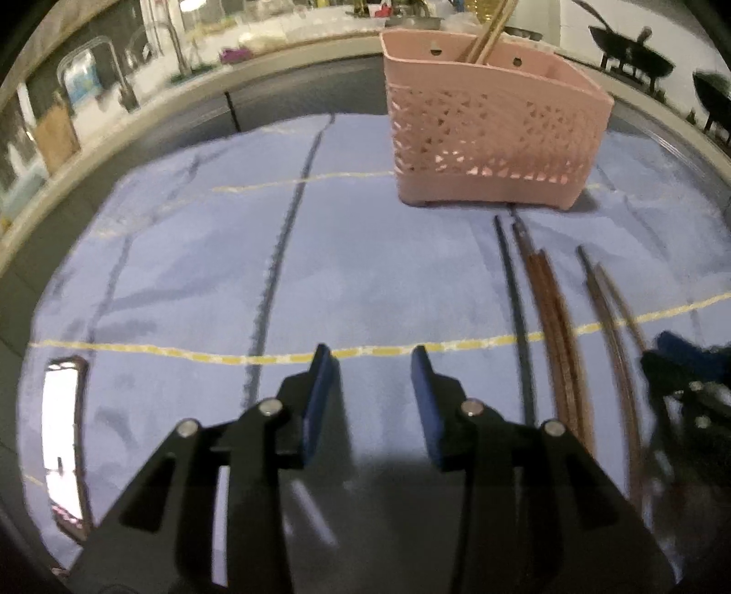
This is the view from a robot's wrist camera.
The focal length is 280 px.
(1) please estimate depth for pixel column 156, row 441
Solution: 0.102 metres
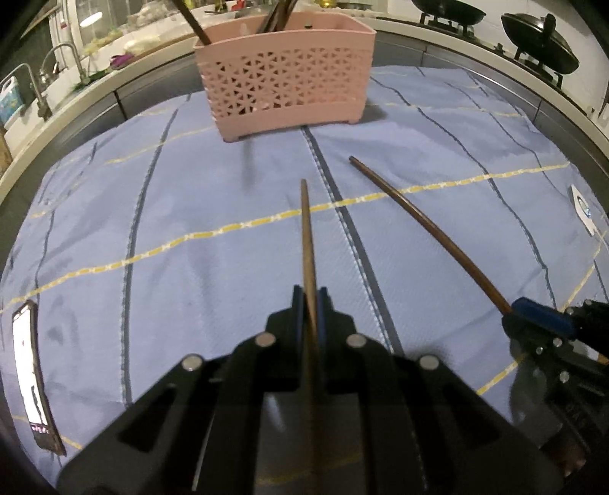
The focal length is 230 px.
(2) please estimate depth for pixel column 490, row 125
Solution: 0.246 metres
